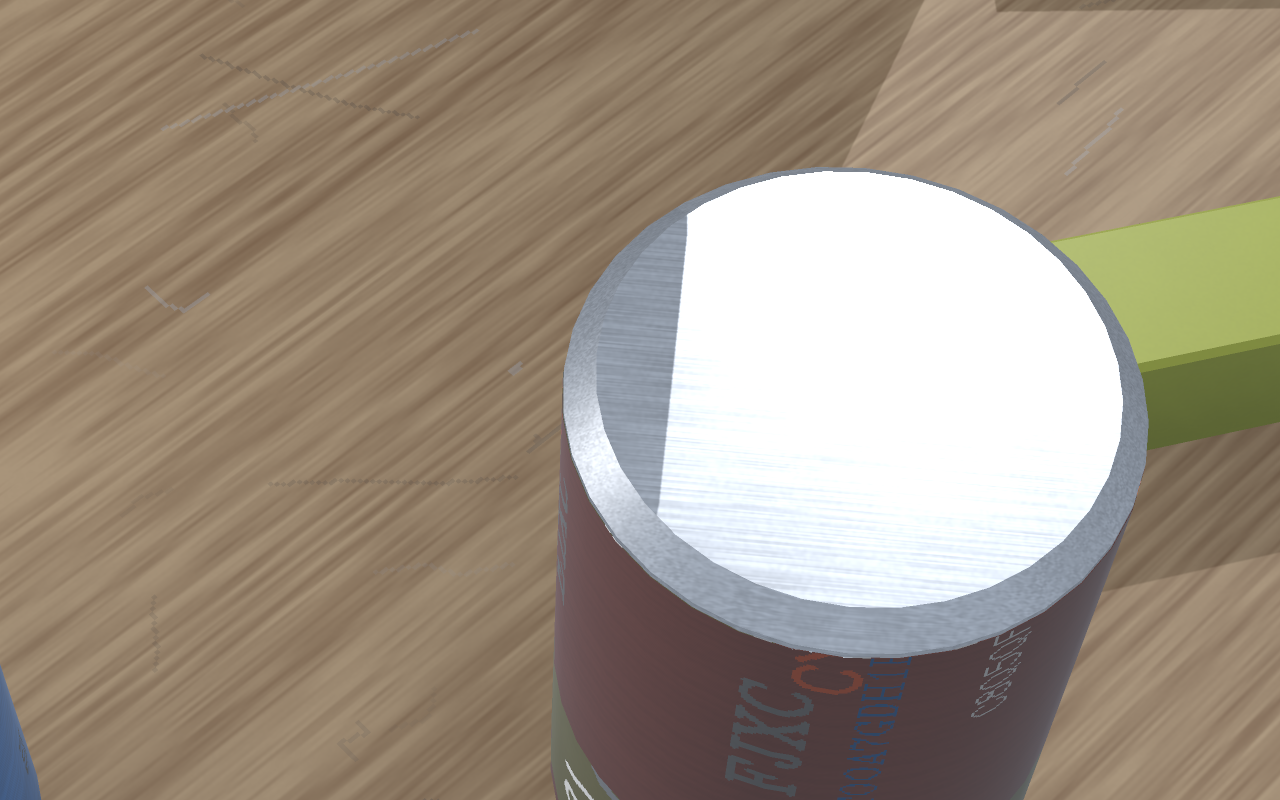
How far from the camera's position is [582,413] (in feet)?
1.072

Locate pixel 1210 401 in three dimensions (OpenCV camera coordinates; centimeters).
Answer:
(9.7, 0.0, 44.8)

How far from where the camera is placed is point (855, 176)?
347 mm

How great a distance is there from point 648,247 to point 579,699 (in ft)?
0.222

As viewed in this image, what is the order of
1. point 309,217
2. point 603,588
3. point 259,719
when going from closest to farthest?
point 603,588
point 259,719
point 309,217

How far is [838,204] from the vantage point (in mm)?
345

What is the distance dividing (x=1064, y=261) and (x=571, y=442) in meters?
0.070

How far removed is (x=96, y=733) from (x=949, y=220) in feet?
0.544

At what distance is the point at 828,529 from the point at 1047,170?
0.192m

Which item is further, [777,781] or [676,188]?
[676,188]

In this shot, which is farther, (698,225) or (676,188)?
(676,188)

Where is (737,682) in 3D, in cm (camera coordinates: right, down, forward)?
(1.2, 3.5, 32.4)

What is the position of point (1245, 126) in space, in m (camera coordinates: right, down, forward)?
(0.115, -0.052, 0.500)

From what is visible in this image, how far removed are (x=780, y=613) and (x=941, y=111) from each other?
0.207 m

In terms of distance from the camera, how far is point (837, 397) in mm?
327

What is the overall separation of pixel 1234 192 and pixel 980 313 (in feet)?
0.561

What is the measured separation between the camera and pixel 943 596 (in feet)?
1.024

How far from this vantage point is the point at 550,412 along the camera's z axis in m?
0.457

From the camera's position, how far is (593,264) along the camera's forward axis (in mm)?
475

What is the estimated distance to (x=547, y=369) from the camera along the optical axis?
46.2 centimetres

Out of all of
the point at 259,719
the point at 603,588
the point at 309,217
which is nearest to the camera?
the point at 603,588

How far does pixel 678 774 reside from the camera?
0.352m

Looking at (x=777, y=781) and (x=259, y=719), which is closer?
(x=777, y=781)
